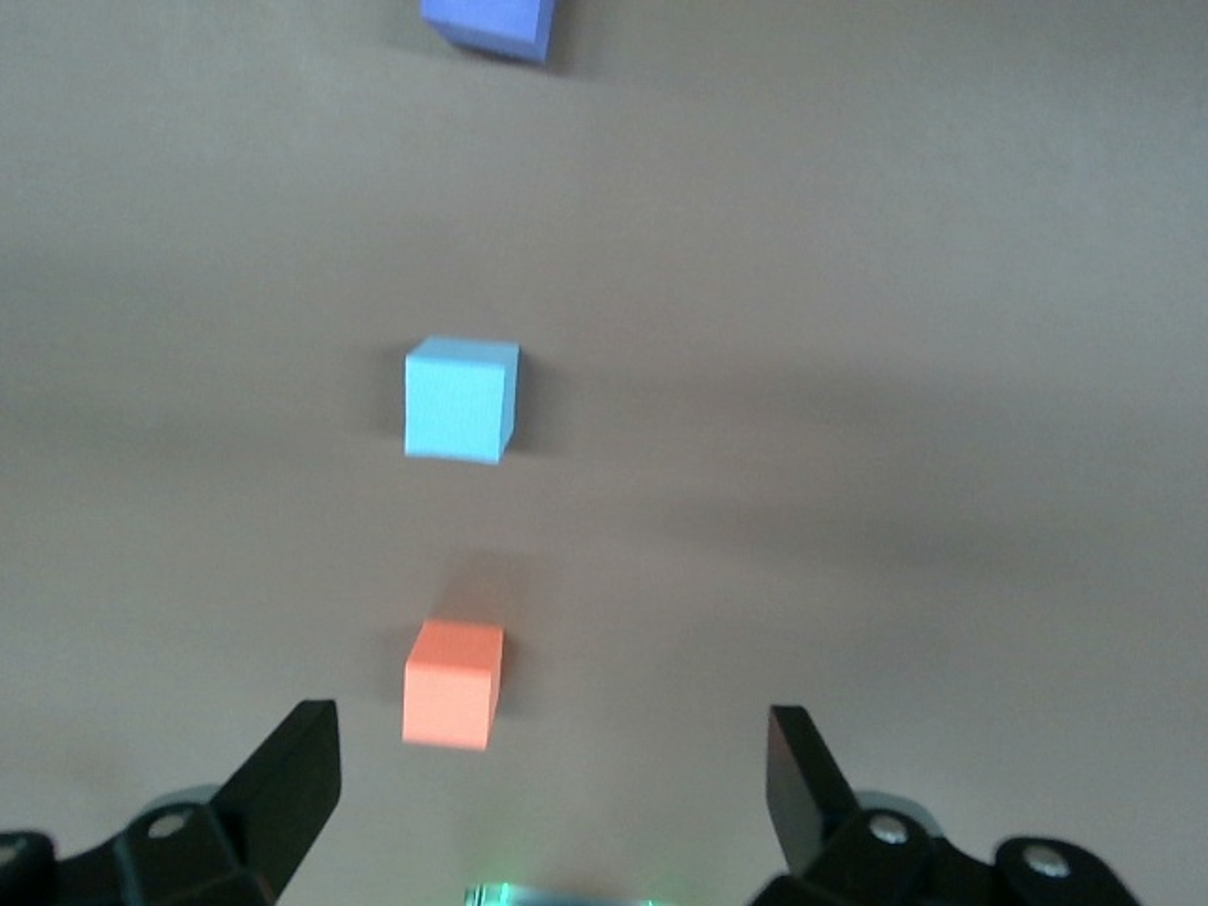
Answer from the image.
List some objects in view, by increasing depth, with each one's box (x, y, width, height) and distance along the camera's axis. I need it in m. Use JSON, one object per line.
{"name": "light blue cube", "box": [404, 336, 115, 128], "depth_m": 0.430}
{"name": "orange cube", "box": [402, 619, 102, 132], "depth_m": 0.506}

